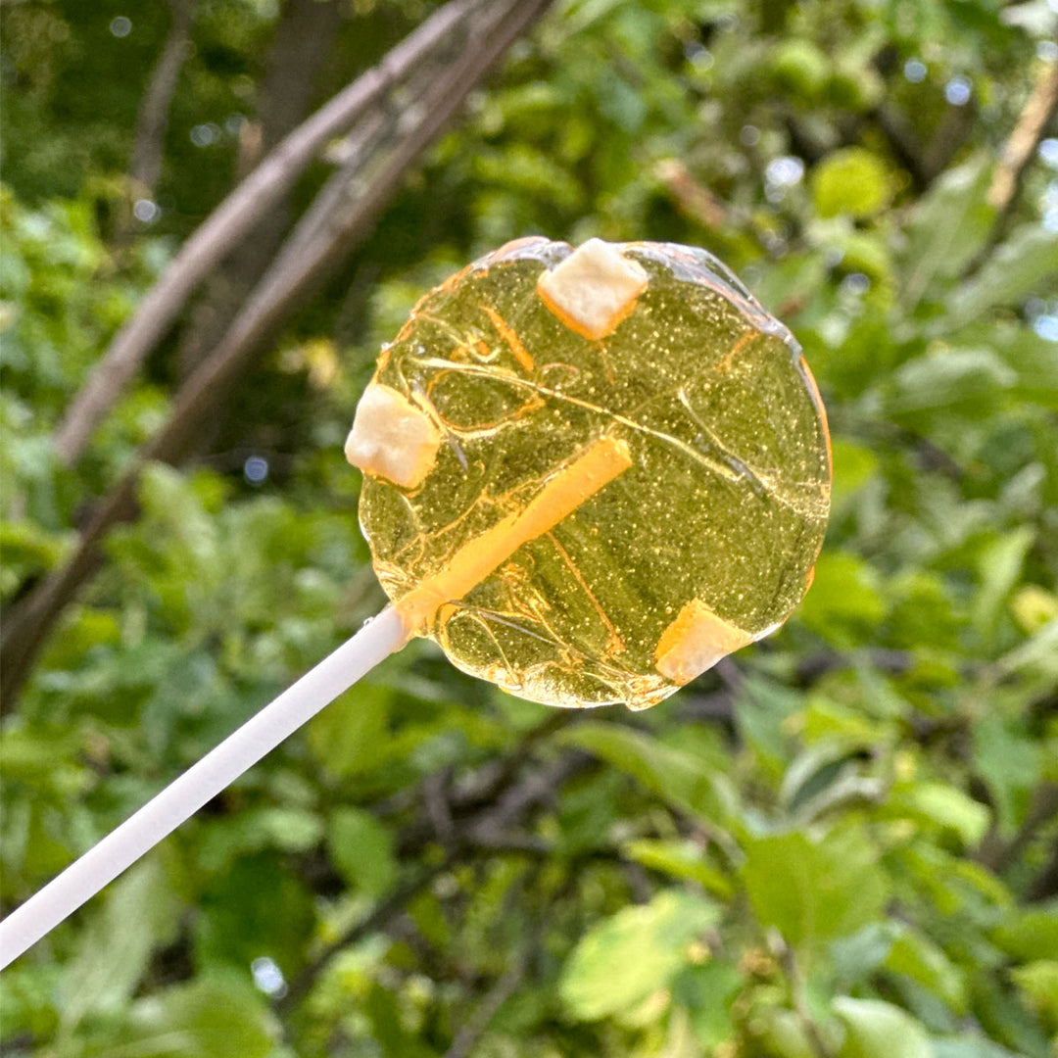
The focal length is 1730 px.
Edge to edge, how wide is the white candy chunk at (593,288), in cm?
1.0 cm.

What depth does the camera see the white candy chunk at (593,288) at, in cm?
17.3 cm.

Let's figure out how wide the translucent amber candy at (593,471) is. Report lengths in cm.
4.7 cm.

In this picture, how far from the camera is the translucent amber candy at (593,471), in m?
0.175 m.

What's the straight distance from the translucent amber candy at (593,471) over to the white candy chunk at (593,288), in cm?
1.8 cm.

